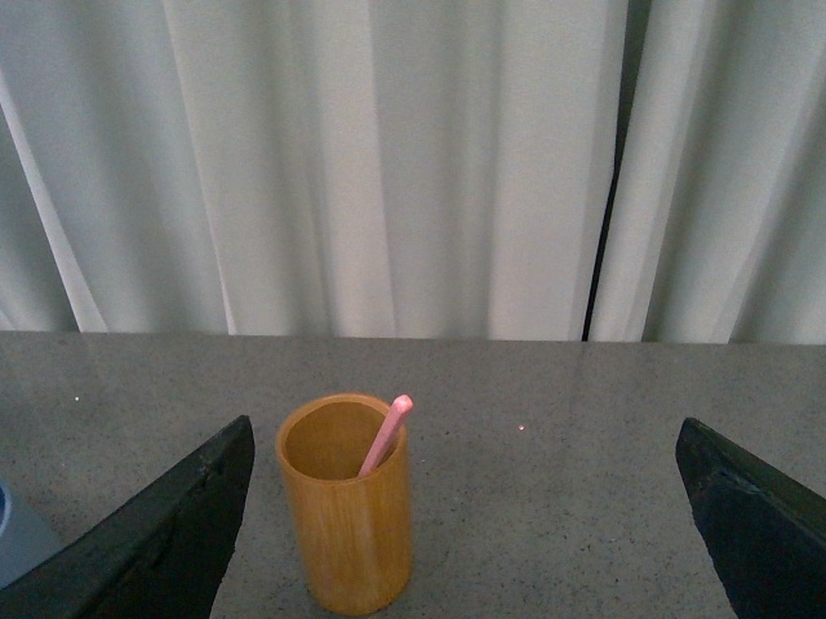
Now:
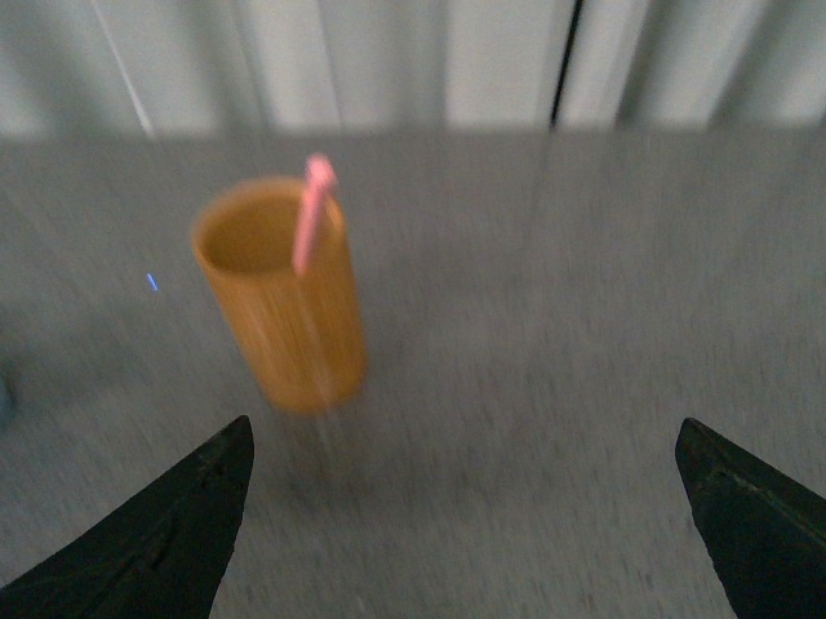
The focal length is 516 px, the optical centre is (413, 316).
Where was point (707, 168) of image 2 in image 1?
[736, 384]
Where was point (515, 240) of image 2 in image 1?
[555, 448]
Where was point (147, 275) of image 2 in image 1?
hidden
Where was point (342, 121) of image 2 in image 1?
[398, 332]
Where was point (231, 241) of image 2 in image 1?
[304, 444]
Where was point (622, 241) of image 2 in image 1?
[659, 453]
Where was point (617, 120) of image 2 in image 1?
[644, 341]
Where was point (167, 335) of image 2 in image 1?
hidden
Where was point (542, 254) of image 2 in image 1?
[582, 463]
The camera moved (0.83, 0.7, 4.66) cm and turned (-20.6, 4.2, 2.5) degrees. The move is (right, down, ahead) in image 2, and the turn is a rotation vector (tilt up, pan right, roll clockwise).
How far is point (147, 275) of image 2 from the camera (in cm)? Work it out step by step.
Same point in image 1: hidden, so can't triangulate
Depth ≈ 42.5 cm
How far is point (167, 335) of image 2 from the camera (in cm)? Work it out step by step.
Same point in image 1: hidden, so can't triangulate
Depth ≈ 38.3 cm
